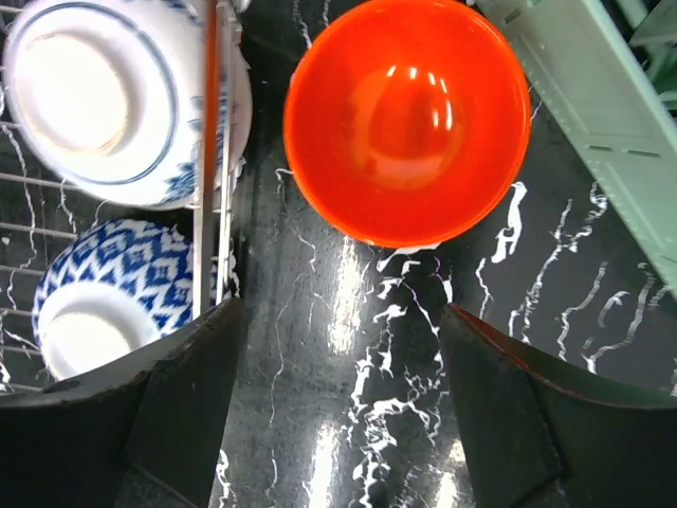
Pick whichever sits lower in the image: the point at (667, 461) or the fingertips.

In the image, the point at (667, 461) appears lower than the fingertips.

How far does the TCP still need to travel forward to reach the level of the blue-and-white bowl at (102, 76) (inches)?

Projected onto the approach axis, the distance from the fingertips to the blue-and-white bowl at (102, 76) comes to 3.2 in.

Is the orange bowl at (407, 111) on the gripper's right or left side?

In this image, the orange bowl at (407, 111) sits on the gripper's right.

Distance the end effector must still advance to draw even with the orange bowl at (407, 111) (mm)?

The orange bowl at (407, 111) lies ahead of the gripper tips, along the gripper axis, by 117 mm.

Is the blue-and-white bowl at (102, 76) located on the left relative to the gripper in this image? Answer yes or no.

Yes

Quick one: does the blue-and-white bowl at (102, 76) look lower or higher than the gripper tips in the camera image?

In the camera image, the blue-and-white bowl at (102, 76) appears higher than the gripper tips.

